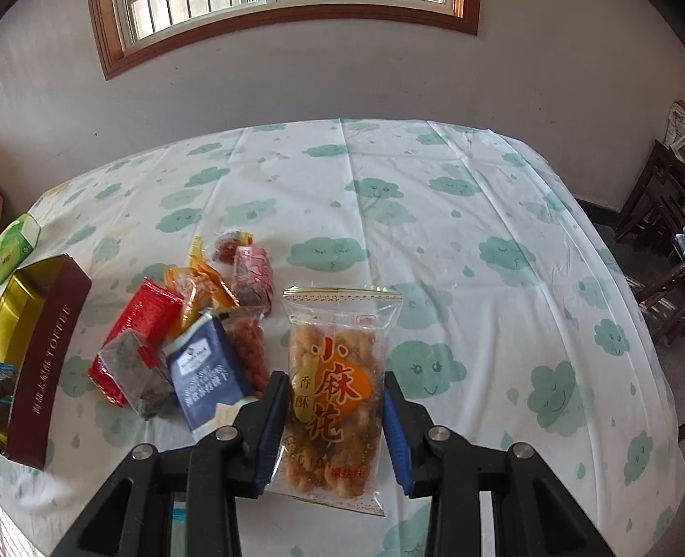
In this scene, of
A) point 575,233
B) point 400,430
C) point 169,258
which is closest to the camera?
point 400,430

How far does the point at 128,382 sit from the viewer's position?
0.149m

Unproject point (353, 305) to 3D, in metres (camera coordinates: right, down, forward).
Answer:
(0.005, 0.012, 0.131)

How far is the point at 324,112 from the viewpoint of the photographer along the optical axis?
3.359ft

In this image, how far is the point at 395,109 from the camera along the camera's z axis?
3.345ft

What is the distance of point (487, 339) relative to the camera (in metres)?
0.207

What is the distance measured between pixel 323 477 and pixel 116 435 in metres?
0.187

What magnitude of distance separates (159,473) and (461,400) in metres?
0.185

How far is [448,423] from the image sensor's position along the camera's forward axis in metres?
0.168

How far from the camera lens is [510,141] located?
0.470 meters

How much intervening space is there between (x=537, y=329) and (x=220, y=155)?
48.4 centimetres

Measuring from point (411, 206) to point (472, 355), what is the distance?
0.179 meters

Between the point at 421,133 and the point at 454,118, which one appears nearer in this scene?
the point at 421,133

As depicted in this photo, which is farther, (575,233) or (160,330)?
(575,233)

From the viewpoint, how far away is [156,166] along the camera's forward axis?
0.415 m

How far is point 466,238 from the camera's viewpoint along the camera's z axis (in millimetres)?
279

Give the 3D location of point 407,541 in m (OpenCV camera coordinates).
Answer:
(0.042, 0.158, 0.117)

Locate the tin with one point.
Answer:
(50, 353)
